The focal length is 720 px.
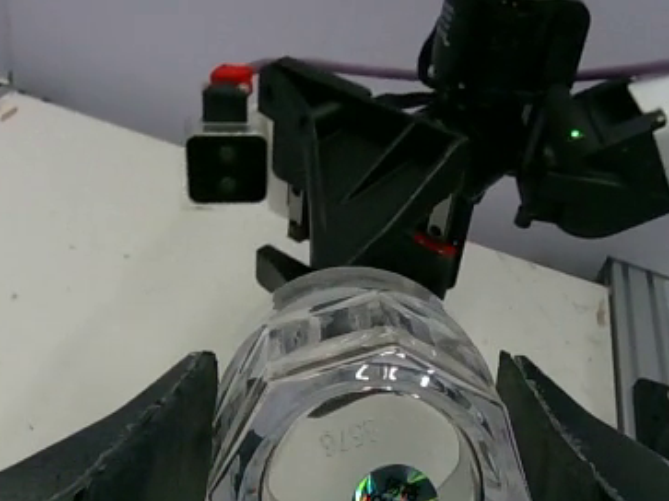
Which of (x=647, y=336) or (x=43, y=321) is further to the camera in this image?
(x=647, y=336)

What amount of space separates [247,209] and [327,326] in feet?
2.059

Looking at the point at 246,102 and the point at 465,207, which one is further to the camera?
the point at 246,102

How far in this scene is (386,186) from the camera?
27.4 cm

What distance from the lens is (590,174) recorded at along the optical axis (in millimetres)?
359

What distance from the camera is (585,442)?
3.68 inches

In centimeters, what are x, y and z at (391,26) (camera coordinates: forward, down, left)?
(73.7, -22.6, -5.9)

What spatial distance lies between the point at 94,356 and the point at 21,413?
0.070 metres

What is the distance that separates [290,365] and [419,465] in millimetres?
27

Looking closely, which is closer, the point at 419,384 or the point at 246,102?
the point at 419,384

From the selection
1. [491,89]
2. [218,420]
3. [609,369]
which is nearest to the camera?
[218,420]

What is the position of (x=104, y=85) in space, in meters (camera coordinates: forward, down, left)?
(0.870, -0.191, 0.266)

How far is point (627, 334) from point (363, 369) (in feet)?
2.196

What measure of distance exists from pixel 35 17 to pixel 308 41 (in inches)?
12.58

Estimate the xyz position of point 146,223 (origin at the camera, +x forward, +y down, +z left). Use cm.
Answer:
(69.9, -2.5, 17.7)

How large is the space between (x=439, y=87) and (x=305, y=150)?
101 mm

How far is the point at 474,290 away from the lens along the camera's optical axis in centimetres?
72.6

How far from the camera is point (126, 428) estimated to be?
0.337 feet

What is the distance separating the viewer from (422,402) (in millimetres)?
110

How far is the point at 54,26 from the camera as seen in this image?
0.846 meters

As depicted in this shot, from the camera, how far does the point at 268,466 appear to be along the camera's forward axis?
0.374ft

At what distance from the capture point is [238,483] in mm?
115

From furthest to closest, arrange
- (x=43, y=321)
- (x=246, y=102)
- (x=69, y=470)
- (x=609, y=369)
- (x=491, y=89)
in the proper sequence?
(x=609, y=369) > (x=43, y=321) > (x=246, y=102) > (x=491, y=89) > (x=69, y=470)
